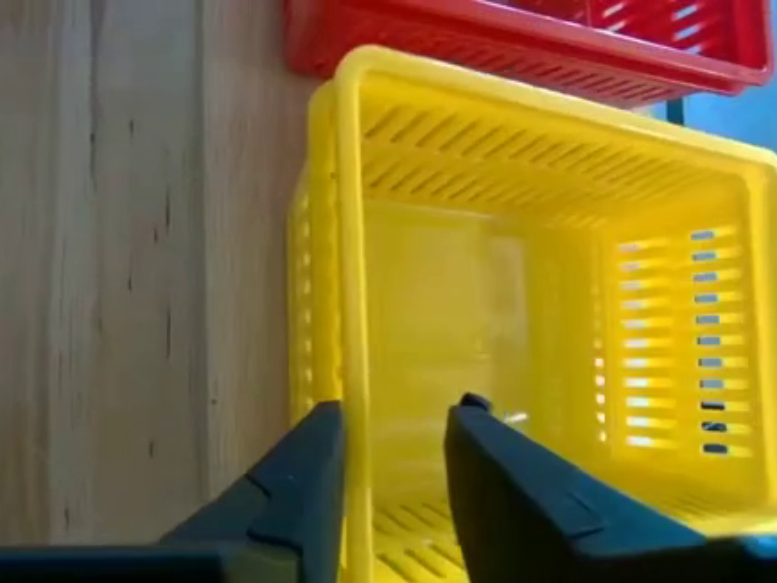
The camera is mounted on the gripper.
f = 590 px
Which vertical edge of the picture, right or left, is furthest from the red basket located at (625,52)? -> Left.
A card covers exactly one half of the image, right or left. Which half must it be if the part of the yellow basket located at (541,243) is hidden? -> Right.
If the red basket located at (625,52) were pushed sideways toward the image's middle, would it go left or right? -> Left.
